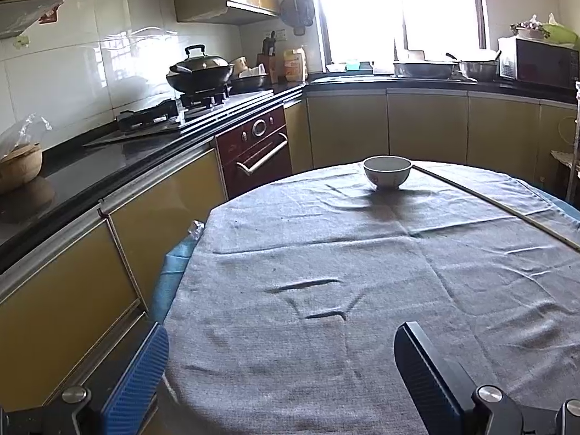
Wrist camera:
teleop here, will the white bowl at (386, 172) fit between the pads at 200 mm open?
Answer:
Yes.
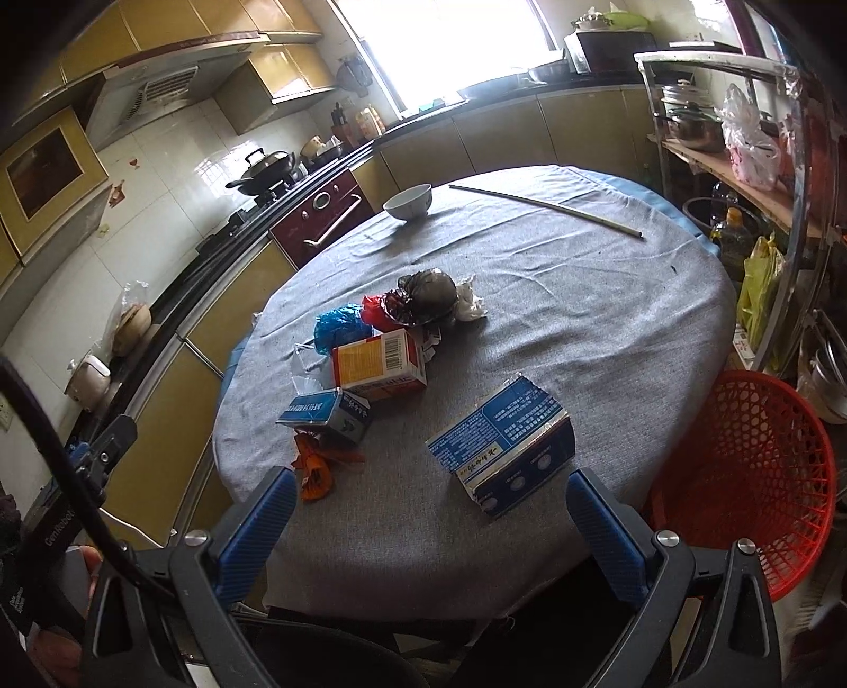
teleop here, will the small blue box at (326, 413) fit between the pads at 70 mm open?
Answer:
Yes.
